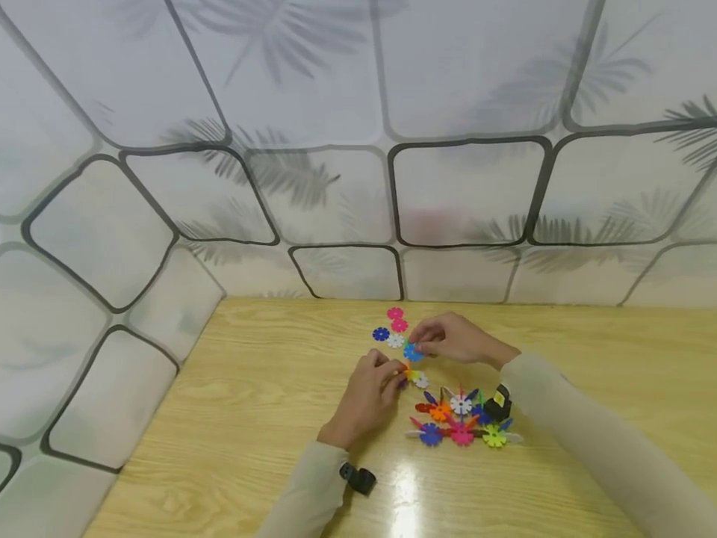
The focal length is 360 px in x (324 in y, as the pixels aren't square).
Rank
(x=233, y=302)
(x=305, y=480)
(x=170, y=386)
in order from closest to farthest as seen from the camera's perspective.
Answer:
1. (x=305, y=480)
2. (x=170, y=386)
3. (x=233, y=302)

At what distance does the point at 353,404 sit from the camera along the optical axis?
19.51 inches

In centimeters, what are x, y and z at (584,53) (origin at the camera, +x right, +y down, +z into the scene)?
(21.3, -22.6, 32.7)

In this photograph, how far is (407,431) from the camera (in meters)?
0.54

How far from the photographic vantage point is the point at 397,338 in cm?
65.9

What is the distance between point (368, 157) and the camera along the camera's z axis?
45.2cm

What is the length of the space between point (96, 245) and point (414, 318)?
51.2cm

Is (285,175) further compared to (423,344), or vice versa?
(423,344)

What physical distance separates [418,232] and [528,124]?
0.22 metres

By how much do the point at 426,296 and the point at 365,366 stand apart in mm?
205

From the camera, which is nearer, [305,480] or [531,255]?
[305,480]

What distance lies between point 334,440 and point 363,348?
202 mm

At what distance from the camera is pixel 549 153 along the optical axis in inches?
16.36

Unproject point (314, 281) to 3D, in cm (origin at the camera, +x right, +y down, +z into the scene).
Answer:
(-8.4, 2.6, 69.5)

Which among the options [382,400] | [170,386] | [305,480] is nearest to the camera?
[305,480]

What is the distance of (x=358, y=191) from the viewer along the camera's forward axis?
1.645 ft

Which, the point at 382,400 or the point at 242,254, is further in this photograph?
the point at 242,254

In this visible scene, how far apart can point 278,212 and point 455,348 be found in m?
0.35

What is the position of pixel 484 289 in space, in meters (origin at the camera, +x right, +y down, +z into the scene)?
(0.229, 0.040, 0.640)

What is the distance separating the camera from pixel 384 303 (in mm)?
722

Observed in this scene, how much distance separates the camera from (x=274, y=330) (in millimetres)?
721

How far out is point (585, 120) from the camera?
0.38 meters

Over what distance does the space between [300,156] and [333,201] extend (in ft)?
0.28
